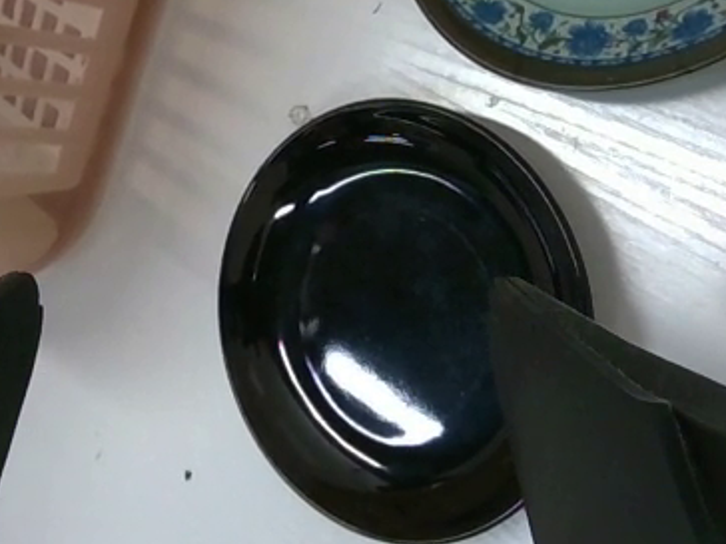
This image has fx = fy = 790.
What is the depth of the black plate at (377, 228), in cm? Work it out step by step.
True span: about 14.8 cm
Edges: (323, 510), (465, 119)
Apparent span = sqrt((465 - 323)^2 + (510 - 119)^2) = 416 px
Distance = focal length * true span / apparent span = 790 * 14.8 / 416 = 28.1 cm
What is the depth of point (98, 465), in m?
0.397
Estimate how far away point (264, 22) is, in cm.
33.2
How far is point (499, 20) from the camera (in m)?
0.252
